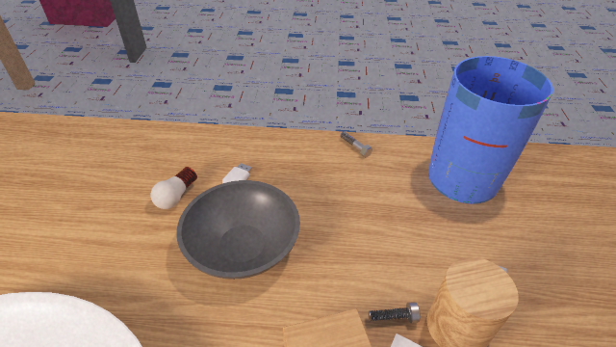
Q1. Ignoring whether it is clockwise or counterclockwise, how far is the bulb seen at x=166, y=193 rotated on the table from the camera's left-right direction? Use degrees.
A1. 59

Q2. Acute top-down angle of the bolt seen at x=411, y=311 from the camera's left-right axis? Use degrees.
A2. 6

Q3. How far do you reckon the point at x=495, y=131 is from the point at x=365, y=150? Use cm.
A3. 14

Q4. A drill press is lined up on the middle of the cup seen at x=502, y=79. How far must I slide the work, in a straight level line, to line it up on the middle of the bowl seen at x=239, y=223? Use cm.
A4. 24

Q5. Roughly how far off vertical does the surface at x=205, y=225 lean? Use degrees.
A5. 51

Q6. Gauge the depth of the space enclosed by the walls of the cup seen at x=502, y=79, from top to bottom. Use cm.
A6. 12

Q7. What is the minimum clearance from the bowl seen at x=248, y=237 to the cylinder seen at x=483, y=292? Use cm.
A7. 11

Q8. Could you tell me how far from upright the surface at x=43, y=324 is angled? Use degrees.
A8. 62

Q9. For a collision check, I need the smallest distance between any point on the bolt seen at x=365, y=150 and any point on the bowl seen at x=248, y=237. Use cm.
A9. 12

